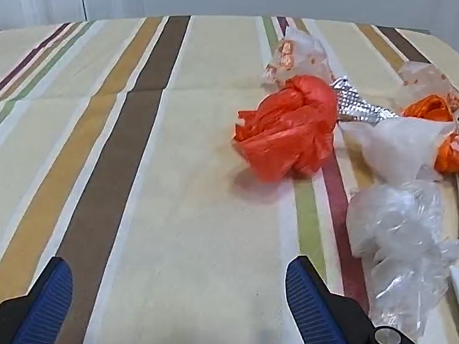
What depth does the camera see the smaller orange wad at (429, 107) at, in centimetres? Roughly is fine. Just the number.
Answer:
21
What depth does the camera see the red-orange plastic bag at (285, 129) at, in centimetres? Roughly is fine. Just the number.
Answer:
19
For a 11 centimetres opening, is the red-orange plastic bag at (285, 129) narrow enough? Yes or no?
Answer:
yes
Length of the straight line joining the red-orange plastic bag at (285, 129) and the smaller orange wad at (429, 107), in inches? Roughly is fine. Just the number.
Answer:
5
